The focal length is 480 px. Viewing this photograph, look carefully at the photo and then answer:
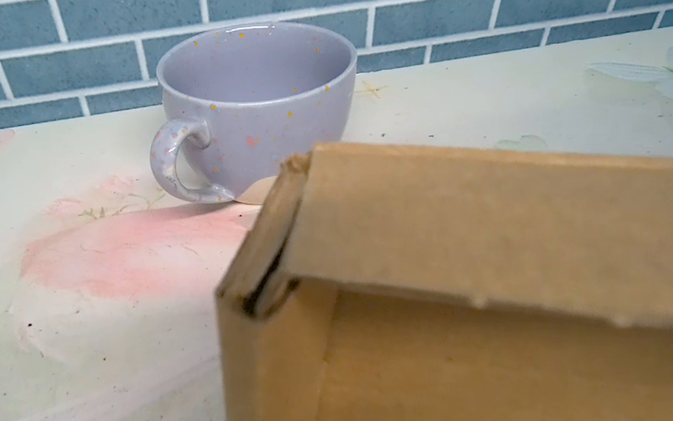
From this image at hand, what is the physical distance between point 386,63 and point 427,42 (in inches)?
1.75

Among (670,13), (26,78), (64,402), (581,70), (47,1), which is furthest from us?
(670,13)

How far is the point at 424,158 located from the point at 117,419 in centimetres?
17.9

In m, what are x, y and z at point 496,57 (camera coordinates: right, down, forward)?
(0.143, -0.133, 0.494)

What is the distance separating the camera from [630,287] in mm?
65

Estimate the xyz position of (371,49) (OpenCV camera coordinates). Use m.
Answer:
(0.028, -0.147, 0.496)

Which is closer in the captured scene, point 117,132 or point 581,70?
point 117,132

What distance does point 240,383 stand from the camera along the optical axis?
0.063 m

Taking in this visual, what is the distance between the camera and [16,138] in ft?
1.209

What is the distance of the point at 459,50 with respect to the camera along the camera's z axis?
1.737ft

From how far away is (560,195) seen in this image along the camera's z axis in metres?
0.079

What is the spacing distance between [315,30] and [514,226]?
28.0 centimetres

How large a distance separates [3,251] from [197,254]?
0.411 feet

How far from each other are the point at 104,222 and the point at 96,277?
0.049 meters

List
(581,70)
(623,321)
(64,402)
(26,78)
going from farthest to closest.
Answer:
1. (581,70)
2. (26,78)
3. (64,402)
4. (623,321)

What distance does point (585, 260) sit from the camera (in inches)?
2.63

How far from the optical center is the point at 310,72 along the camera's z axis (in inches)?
13.15

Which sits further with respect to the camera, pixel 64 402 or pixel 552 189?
pixel 64 402

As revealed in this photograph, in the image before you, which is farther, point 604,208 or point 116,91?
point 116,91

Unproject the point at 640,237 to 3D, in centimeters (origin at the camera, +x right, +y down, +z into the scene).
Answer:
(3.9, 0.4, 7.1)

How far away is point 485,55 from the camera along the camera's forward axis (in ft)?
1.634

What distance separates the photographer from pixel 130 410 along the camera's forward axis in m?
0.195

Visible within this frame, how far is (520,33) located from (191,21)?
336mm
